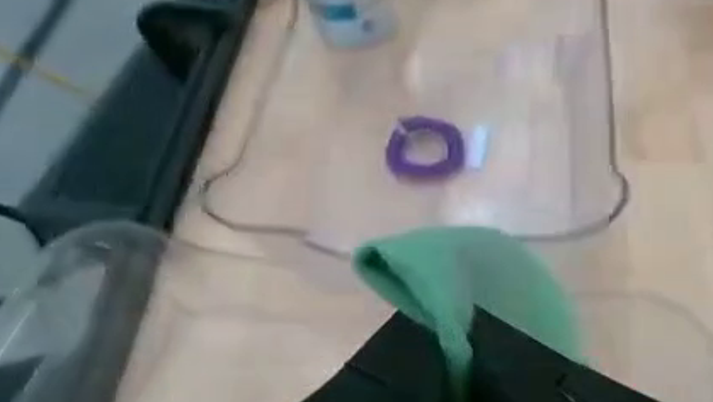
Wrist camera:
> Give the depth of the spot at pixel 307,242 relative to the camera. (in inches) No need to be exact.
13 in
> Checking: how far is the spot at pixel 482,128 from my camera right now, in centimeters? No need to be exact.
35 cm
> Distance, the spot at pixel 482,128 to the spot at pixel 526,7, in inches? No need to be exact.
5 in
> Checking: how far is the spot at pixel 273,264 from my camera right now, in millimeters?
317 mm
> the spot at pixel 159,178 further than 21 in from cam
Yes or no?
no
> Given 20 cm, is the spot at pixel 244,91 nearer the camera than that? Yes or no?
no
